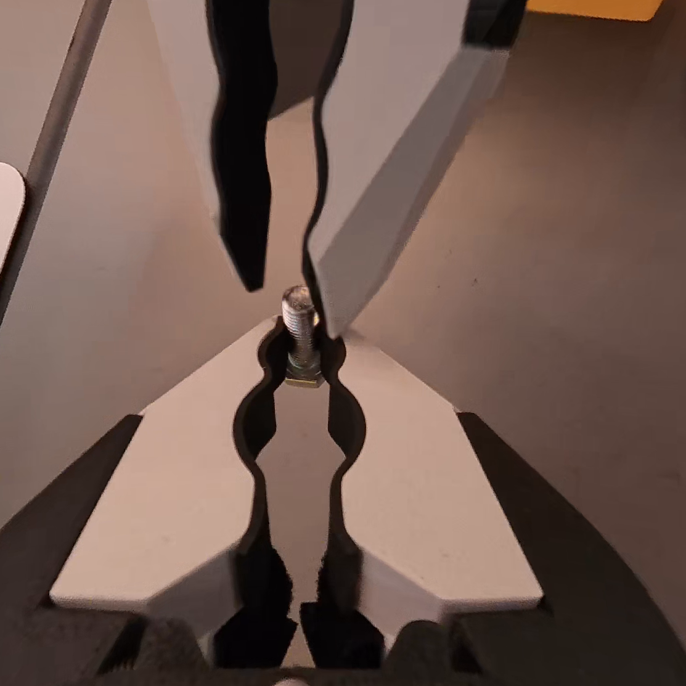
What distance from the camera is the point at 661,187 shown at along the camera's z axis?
9.82 inches

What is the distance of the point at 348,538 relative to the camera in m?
0.071

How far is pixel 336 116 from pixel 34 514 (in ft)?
0.262

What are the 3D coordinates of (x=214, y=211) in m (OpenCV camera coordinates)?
(-0.030, -0.029, 0.112)

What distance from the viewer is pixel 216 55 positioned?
0.312 feet

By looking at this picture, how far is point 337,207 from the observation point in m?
0.092

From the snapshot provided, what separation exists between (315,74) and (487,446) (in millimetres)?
286

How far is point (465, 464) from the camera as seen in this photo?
8.5 cm

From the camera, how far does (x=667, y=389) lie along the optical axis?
0.232m

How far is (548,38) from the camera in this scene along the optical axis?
27.6 centimetres

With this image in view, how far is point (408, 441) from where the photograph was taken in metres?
0.089

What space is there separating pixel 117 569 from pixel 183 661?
0.056 ft

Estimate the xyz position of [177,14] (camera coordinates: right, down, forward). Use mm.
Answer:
(-33, -63, 96)

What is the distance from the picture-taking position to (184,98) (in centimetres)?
10.4

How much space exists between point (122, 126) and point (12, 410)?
0.665 ft

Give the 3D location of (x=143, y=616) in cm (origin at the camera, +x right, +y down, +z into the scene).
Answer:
(-2.6, 3.5, 6.0)
